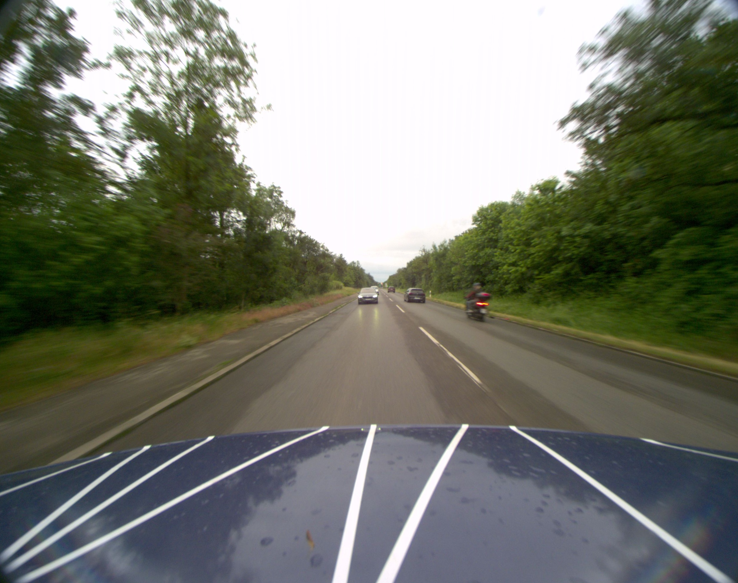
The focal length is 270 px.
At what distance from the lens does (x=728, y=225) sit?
8.36 metres

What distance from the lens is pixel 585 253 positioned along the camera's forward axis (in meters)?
12.8

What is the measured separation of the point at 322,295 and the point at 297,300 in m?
3.92

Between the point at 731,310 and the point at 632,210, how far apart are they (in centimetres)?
580

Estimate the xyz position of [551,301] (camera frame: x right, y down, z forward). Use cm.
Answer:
(1024, 54, 1496)

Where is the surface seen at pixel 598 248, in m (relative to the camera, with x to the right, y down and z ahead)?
(11.33, -2.14, 13.10)

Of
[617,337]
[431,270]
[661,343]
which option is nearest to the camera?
[661,343]

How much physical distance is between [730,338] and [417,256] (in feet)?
183

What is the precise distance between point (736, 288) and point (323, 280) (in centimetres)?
2895

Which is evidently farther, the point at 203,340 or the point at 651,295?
the point at 651,295

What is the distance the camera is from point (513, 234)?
1782cm

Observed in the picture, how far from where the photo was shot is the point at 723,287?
7.70m

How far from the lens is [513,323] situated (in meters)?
11.8

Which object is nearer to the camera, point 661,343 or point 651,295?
point 661,343

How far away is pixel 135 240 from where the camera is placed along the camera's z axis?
7034 millimetres

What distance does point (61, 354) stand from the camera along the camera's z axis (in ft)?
15.9

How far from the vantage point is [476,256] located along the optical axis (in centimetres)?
2490

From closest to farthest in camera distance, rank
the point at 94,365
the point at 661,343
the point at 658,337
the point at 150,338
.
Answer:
the point at 94,365 → the point at 150,338 → the point at 661,343 → the point at 658,337

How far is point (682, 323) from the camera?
779 centimetres

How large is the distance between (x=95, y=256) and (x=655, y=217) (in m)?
16.8

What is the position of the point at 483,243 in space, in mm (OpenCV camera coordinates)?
(10844, -4554, 25407)

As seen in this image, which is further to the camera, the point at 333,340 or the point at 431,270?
the point at 431,270

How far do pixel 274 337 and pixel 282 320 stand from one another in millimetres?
4269
